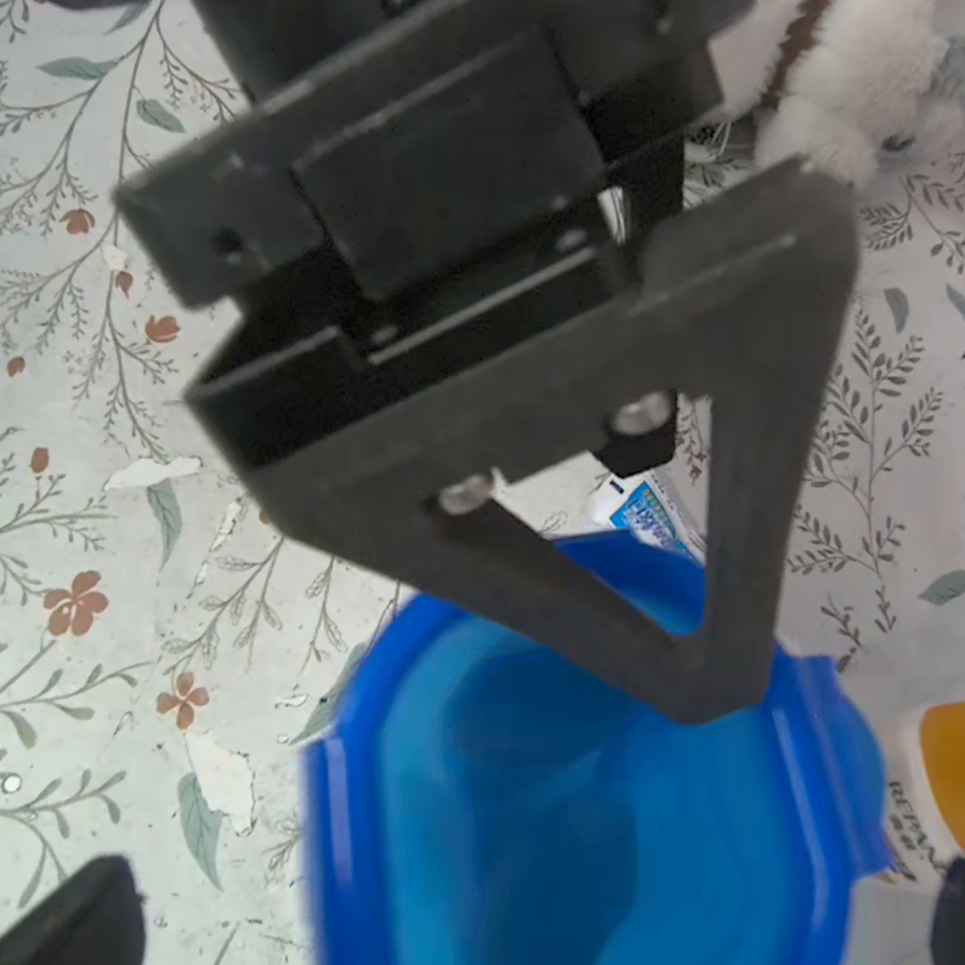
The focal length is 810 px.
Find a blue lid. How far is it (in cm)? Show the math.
Location: (583, 943)
Edges: (305, 866), (845, 946)
Size in pixels = sqrt((845 - 305)**2 + (946 - 866)**2) = 546 px
Physical size ~ 8.1 cm
Depth = focal length * physical size / size in pixels = 810 * 8.1 / 546 = 12.0 cm
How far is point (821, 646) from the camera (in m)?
0.303
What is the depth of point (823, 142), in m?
0.353
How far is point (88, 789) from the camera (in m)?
0.244
